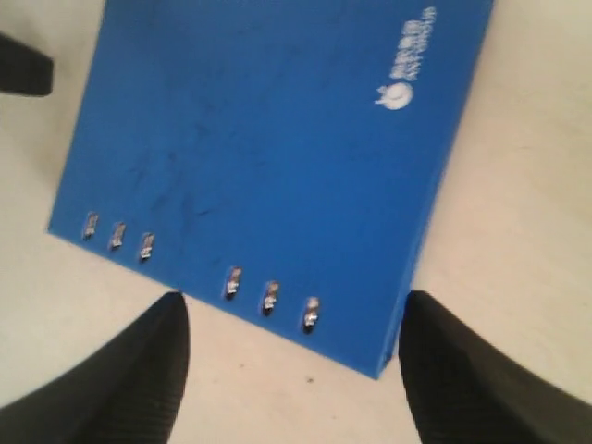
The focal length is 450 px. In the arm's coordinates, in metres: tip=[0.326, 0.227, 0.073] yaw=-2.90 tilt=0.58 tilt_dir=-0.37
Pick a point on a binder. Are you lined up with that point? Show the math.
Binder: at (262, 143)
Spot straight below the gripper: (356, 286)
Error right in the image ≈ -0.044 m
Error up in the image ≈ 0.053 m
Image right, in the arm's axes = (cos(yaw), sin(yaw)) = (cos(-2.90), sin(-2.90)) = (-0.971, -0.239)
Image up, in the arm's axes = (-sin(yaw), cos(yaw)) = (0.239, -0.971)
Move = error right × image right + error up × image up = -0.044 × (-0.971, -0.239) + 0.053 × (0.239, -0.971) = (0.055, -0.041) m
Goal = tip + move = (0.326, 0.227) + (0.055, -0.041) = (0.381, 0.186) m
Distance to move = √(0.055² + (-0.041)²) = 0.069 m
Lined up (within 0.02 m)? 0.069 ≥ 0.02, so no
